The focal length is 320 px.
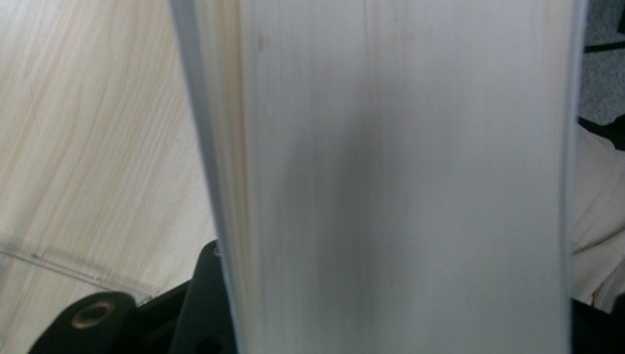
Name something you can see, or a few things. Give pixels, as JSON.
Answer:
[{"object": "pages", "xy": [398, 177]}]

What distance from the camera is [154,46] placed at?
0.279 metres

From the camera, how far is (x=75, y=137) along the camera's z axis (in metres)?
0.271

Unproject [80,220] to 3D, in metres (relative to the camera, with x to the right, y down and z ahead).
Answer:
(-0.195, 0.036, 0.266)

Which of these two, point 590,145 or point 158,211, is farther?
point 590,145

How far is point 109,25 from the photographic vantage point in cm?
27.9

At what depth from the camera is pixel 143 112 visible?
10.82 inches

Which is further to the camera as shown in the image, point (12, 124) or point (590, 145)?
point (590, 145)

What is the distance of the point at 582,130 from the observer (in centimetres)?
35.9

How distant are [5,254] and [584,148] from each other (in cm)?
56.8

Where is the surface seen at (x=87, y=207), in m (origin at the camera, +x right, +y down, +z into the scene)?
(-0.190, 0.025, 0.267)

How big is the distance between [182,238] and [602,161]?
440 mm

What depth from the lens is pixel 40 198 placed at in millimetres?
267

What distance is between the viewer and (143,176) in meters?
0.271

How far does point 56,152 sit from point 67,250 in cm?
8.3

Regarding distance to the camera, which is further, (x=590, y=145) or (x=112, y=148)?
(x=590, y=145)

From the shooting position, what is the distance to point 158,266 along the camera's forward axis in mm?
266

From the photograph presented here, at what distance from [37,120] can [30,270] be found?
126mm
